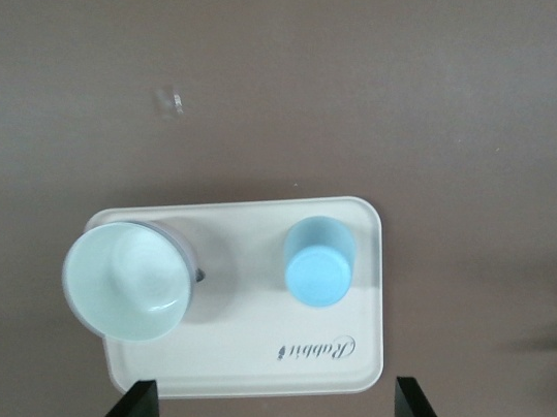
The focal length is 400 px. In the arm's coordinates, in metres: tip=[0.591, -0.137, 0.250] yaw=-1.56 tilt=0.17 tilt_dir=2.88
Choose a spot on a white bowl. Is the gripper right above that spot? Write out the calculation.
White bowl: pixel (127, 282)
Where the gripper would land: (300, 259)
Gap right in the picture ~ -0.187 m
Gap up in the picture ~ -0.048 m
Picture right, in the arm's axes = (cos(yaw), sin(yaw)) = (cos(-1.56), sin(-1.56)) = (0.011, -1.000)
Picture up, in the arm's axes = (-sin(yaw), cos(yaw)) = (1.000, 0.011)
Move = gap right * picture right + gap up * picture up = -0.187 * (0.011, -1.000) + (-0.048) * (1.000, 0.011) = (-0.050, 0.186) m
New position = tip + move = (0.591, -0.137) + (-0.050, 0.186) = (0.541, 0.049) m
Distance to move = sqrt((-0.050)**2 + 0.186**2) = 0.193 m
Lined up (within 0.02 m)? 0.193 >= 0.02, so no
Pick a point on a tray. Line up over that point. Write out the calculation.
Tray: pixel (249, 359)
Where the gripper would land: (300, 259)
Gap right in the picture ~ -0.066 m
Gap up in the picture ~ -0.148 m
Picture right, in the arm's axes = (cos(yaw), sin(yaw)) = (cos(-1.56), sin(-1.56)) = (0.011, -1.000)
Picture up, in the arm's axes = (-sin(yaw), cos(yaw)) = (1.000, 0.011)
Move = gap right * picture right + gap up * picture up = -0.066 * (0.011, -1.000) + (-0.148) * (1.000, 0.011) = (-0.149, 0.064) m
New position = tip + move = (0.591, -0.137) + (-0.149, 0.064) = (0.442, -0.073) m
Distance to move = sqrt((-0.149)**2 + 0.064**2) = 0.162 m
Lined up before the move (within 0.02 m)? 0.162 >= 0.02, so no
